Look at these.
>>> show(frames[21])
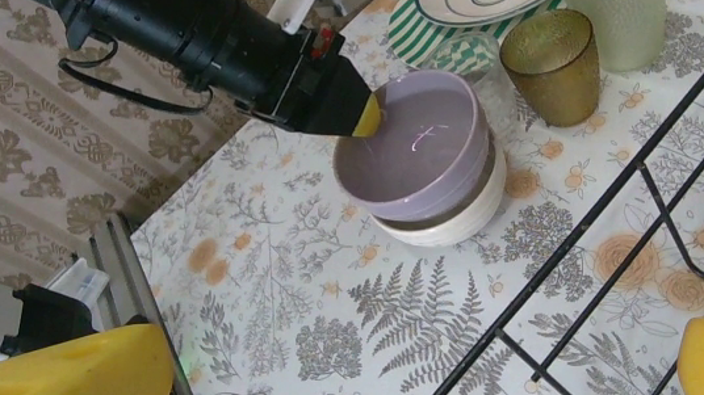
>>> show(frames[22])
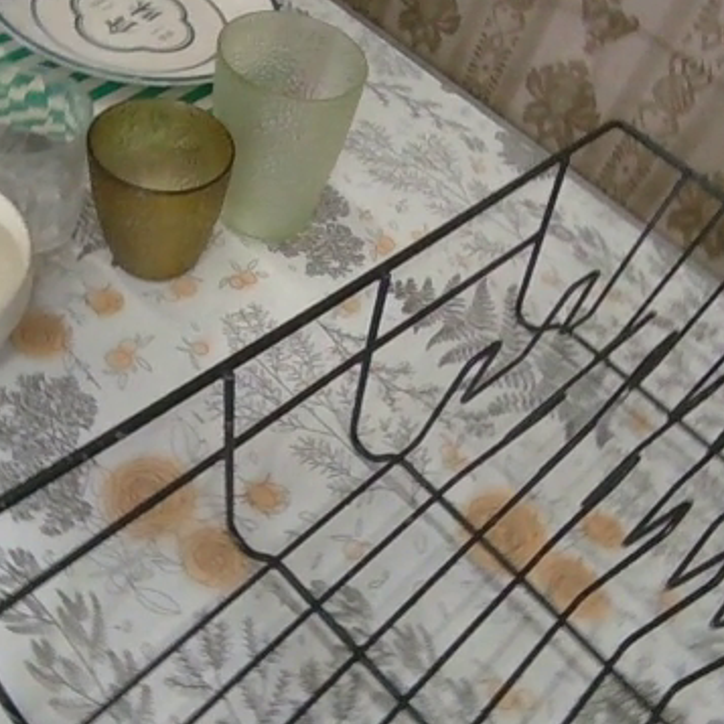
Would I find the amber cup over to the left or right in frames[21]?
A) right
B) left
A) right
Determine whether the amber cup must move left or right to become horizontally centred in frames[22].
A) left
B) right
B) right
